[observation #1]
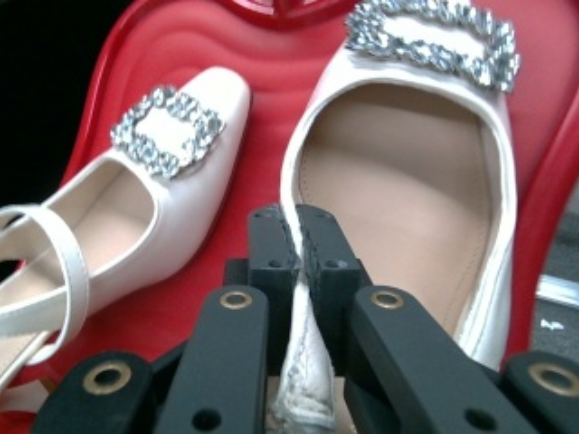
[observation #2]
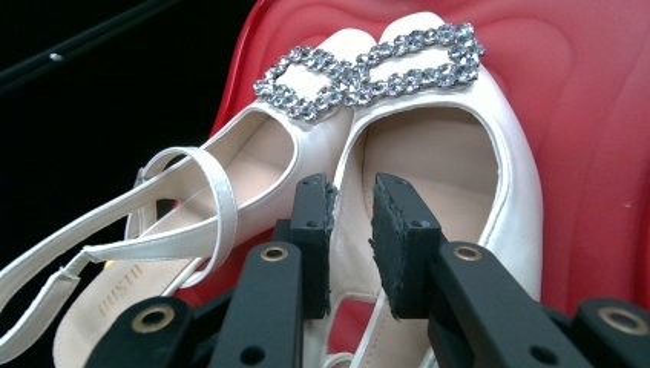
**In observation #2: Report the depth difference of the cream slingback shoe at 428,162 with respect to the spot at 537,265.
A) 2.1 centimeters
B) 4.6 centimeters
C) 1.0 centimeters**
B) 4.6 centimeters

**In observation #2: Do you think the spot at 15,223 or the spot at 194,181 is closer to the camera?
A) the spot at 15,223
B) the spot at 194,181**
B) the spot at 194,181

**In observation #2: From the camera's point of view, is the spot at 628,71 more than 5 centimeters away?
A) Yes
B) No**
A) Yes

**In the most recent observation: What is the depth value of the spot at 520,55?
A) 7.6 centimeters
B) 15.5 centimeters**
B) 15.5 centimeters

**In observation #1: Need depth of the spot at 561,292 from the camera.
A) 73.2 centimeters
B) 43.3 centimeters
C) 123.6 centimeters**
C) 123.6 centimeters

